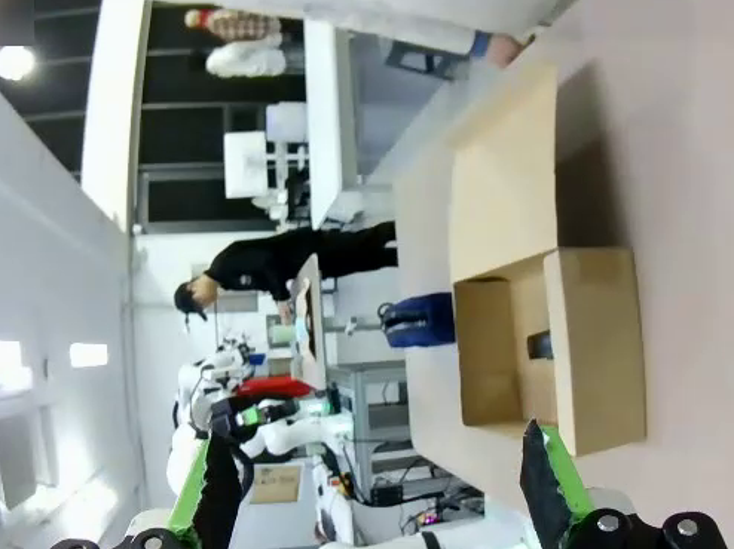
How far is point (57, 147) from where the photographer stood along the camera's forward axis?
18.106 ft

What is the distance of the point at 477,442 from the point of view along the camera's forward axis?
807 mm

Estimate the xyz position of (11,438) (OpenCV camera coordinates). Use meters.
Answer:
(-1.955, 0.891, 2.425)

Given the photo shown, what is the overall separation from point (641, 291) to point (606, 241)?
68mm

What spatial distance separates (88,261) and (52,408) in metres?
1.55

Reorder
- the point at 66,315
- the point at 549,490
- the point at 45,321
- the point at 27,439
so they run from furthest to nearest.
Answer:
the point at 66,315 → the point at 45,321 → the point at 27,439 → the point at 549,490

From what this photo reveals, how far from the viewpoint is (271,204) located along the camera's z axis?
5.06 meters

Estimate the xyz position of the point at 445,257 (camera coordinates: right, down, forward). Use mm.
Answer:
(132, -29, 914)

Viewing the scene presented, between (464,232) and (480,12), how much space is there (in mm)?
277

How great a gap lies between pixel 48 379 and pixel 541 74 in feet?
11.81

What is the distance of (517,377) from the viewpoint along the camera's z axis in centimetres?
67.3

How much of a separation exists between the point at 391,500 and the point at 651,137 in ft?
7.49

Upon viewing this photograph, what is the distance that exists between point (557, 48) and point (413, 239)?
22.26 inches

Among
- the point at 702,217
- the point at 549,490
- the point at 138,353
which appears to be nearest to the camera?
the point at 549,490

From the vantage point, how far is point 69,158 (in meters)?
5.53

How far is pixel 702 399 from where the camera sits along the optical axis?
375 millimetres

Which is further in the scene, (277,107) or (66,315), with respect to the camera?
(277,107)

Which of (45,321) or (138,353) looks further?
(138,353)

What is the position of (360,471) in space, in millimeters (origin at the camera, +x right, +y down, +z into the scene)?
(-32, 914, 2405)

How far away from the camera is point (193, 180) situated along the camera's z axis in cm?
591.5

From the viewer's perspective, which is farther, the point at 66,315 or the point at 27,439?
the point at 66,315

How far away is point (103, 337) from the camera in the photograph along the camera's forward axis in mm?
4563

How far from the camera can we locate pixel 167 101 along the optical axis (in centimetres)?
595.6
